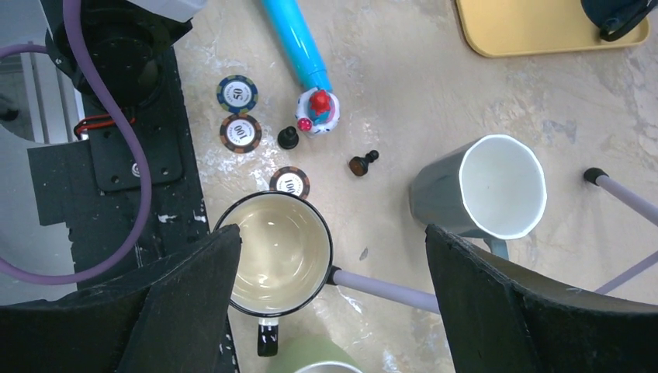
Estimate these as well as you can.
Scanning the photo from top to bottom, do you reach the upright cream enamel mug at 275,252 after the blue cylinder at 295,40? yes
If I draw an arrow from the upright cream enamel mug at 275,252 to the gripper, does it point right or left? right
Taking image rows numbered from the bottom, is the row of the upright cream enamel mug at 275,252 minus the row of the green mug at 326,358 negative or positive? positive
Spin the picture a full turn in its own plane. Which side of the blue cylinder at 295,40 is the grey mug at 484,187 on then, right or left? right
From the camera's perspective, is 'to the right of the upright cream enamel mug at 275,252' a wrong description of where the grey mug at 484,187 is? no
